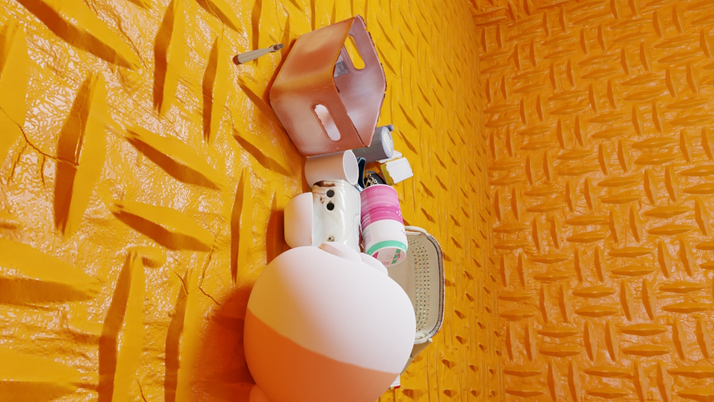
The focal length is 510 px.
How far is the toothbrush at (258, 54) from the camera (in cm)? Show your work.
Opposite edges: (233, 61), (283, 46)
True size parallel to the image plane ≈ 9.7 cm
Apparent size = √((283 − 233)² + (61 − 46)²) = 52 px
Distance = focal length × true size / apparent size = 510 × 9.7 / 52 = 95.1 cm
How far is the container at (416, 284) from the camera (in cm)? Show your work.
Opposite edges: (412, 225), (421, 342)
True size parallel to the image plane ≈ 26.6 cm
Apparent size = √((421 − 412)² + (342 − 225)²) = 117 px
Distance = focal length × true size / apparent size = 510 × 26.6 / 117 = 115.9 cm
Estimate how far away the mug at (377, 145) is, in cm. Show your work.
Opposite edges: (352, 150), (394, 150)
True size parallel to the image plane ≈ 10.5 cm
Apparent size = 394 − 352 = 42 px
Distance = focal length × true size / apparent size = 510 × 10.5 / 42 = 127.5 cm
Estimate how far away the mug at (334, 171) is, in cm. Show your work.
Opposite edges: (304, 170), (358, 167)
True size parallel to the image plane ≈ 11.5 cm
Apparent size = √((358 − 304)² + (170 − 167)²) = 54 px
Distance = focal length × true size / apparent size = 510 × 11.5 / 54 = 108.6 cm
